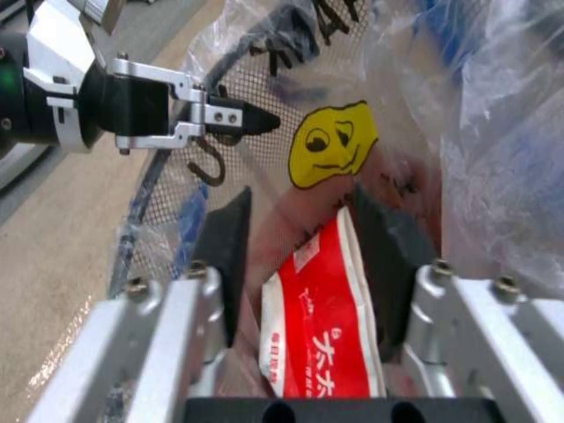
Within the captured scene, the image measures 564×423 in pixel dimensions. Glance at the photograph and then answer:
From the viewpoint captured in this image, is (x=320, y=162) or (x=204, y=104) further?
(x=320, y=162)

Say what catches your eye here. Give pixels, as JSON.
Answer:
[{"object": "limp red wrapper", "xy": [324, 329]}]

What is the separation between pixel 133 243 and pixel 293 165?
0.129 metres

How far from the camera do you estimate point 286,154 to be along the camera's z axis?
0.237 metres

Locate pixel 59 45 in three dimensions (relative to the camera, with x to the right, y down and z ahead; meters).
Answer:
(-0.118, -0.066, 0.151)

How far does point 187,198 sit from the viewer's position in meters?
0.207

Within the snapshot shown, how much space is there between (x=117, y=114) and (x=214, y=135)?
6.4cm

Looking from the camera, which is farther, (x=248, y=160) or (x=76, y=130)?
(x=248, y=160)

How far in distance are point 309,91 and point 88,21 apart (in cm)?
14.6

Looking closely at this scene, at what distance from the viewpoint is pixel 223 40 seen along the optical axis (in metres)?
0.194

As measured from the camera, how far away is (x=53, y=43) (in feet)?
0.491

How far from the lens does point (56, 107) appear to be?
156 mm

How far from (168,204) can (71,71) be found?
0.252ft

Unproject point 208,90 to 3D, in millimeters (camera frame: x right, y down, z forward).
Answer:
(-50, -61, 190)

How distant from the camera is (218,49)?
0.193 metres

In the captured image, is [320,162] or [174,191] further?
[320,162]

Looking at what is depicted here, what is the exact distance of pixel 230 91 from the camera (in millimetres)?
198

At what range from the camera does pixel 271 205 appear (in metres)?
0.254
